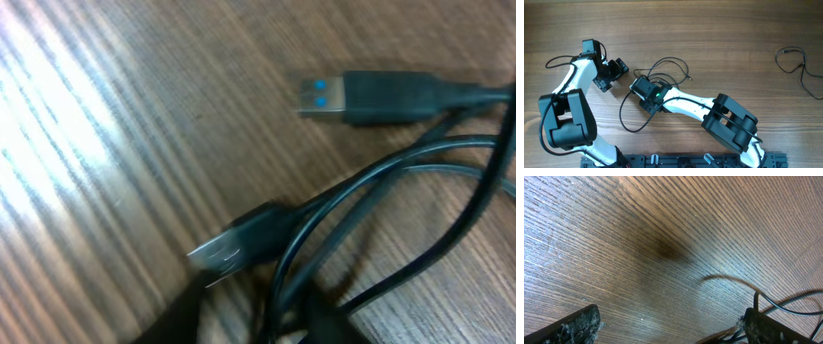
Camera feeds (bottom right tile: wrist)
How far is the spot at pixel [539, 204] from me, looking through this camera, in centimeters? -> I'd say 7.6 cm.
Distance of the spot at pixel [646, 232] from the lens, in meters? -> It's 0.097 m away.
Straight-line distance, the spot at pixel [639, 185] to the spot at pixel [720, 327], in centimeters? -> 15.4 cm or so.
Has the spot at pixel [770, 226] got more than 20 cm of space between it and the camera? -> Nope
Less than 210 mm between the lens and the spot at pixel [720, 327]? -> Yep
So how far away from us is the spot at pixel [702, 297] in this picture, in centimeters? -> Depth: 13.6 cm.
